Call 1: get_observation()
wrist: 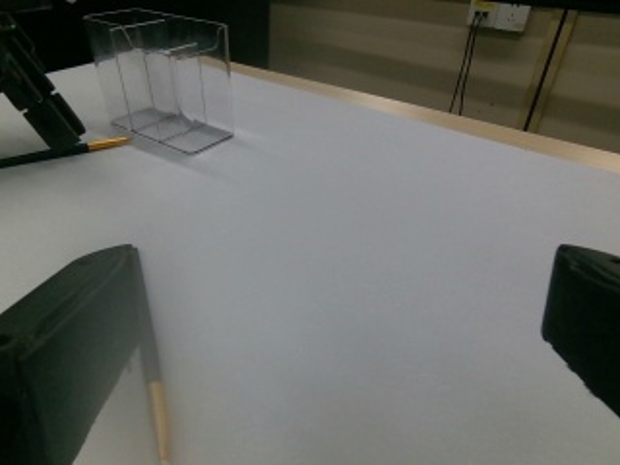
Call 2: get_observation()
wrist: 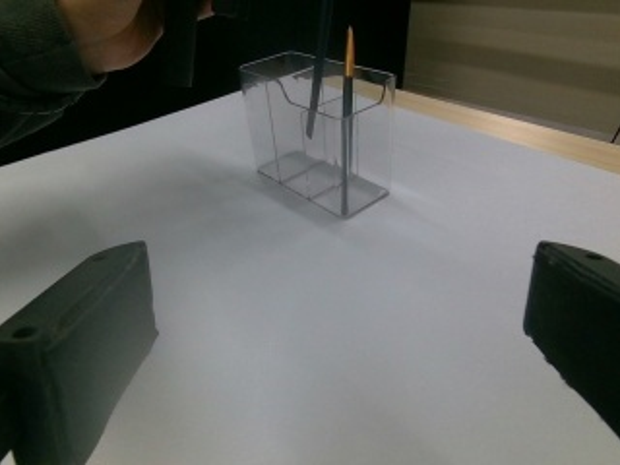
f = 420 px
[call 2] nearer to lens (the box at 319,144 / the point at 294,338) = the point at 294,338
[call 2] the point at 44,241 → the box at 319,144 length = 25 centimeters
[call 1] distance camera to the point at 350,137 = 42 centimeters
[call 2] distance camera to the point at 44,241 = 35 centimeters
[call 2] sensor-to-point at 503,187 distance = 36 centimeters
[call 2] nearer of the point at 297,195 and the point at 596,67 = the point at 297,195
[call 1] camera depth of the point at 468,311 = 23 centimeters
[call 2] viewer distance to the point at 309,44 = 110 centimeters
